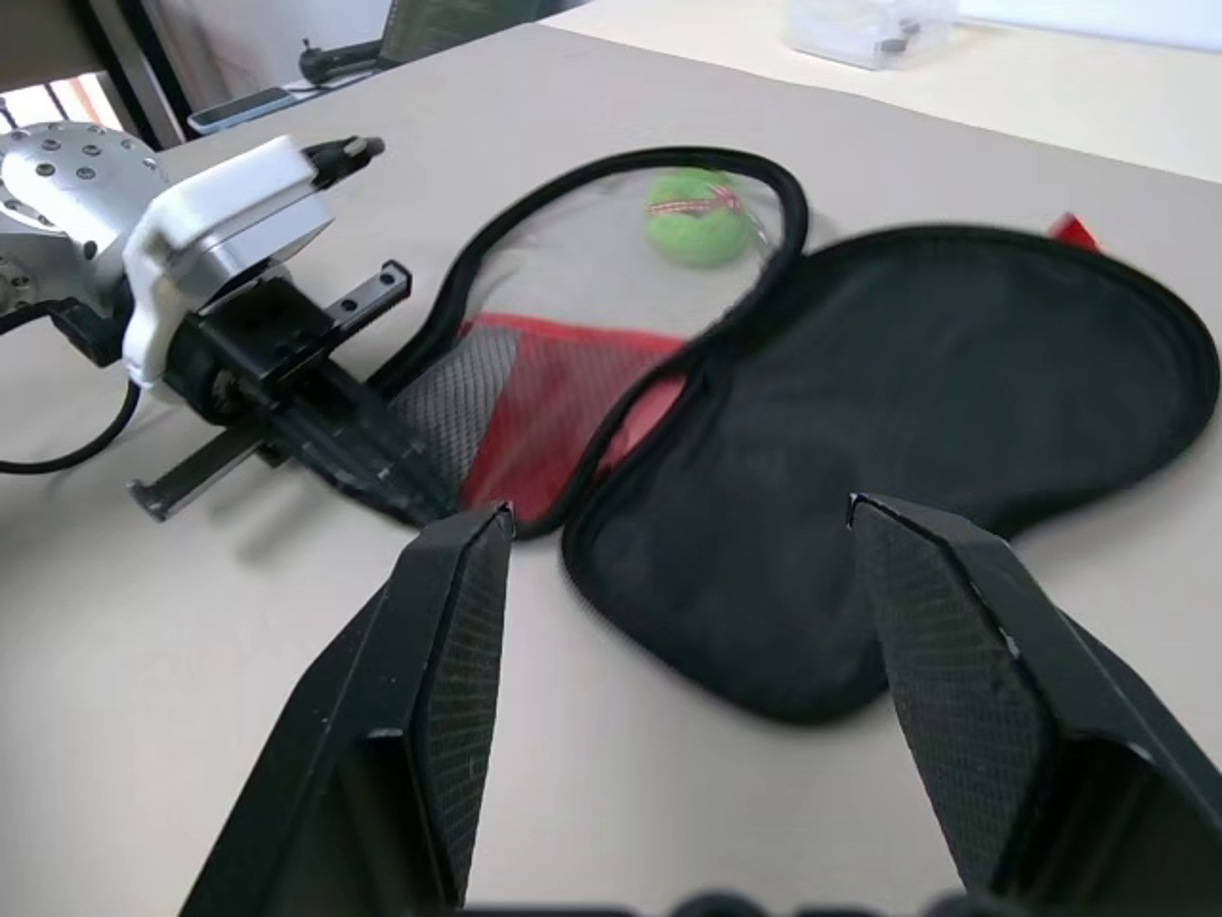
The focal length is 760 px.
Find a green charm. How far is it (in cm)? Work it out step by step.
Position in the image: (697, 224)
Edge pixels: (646, 217), (747, 217)
Apparent size = 747 - 646 = 101 px
Physical size ≈ 5.1 cm
Distance = focal length · physical size / apparent size = 760 · 5.1 / 101 = 38.4 cm
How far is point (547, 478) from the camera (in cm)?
28.2
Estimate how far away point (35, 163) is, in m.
0.254
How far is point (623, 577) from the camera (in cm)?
24.7
